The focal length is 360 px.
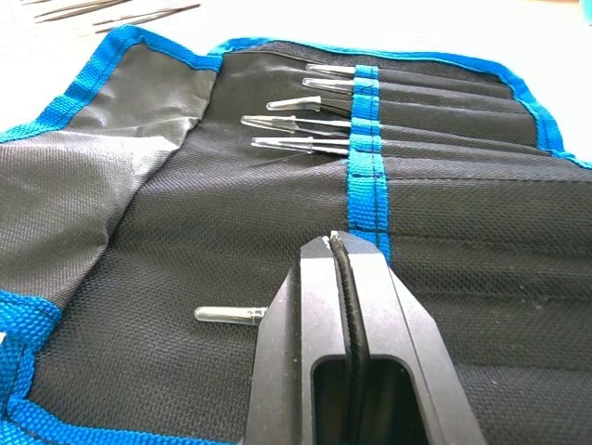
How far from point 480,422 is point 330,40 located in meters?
0.230

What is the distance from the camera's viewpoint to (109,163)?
5.06 inches

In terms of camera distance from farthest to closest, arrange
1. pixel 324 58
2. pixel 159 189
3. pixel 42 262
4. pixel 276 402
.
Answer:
1. pixel 324 58
2. pixel 159 189
3. pixel 42 262
4. pixel 276 402

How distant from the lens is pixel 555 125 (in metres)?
0.158

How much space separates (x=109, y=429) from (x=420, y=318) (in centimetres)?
7.6

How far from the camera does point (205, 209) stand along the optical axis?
0.395 ft

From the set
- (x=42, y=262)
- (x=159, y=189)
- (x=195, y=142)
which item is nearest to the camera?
(x=42, y=262)

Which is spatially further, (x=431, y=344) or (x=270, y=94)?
(x=270, y=94)

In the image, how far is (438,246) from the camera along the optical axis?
11.0 cm

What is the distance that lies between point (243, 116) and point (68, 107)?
8.0cm

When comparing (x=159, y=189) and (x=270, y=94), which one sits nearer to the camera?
(x=159, y=189)

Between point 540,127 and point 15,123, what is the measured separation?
24.3 cm

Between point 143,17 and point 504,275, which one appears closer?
point 504,275

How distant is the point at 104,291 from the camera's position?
0.109m

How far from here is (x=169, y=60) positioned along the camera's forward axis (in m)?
0.197

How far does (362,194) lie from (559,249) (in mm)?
61

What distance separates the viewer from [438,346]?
62mm

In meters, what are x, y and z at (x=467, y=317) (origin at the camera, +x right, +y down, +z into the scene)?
(0.047, 0.026, 0.101)

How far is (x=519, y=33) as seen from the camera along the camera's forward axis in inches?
9.62

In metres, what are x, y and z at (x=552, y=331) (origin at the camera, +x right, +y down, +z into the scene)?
(0.069, 0.029, 0.098)

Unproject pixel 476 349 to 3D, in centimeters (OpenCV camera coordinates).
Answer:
(4.7, 3.3, 9.6)

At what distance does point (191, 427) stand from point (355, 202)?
76 millimetres

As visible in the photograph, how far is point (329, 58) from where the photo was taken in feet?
0.675
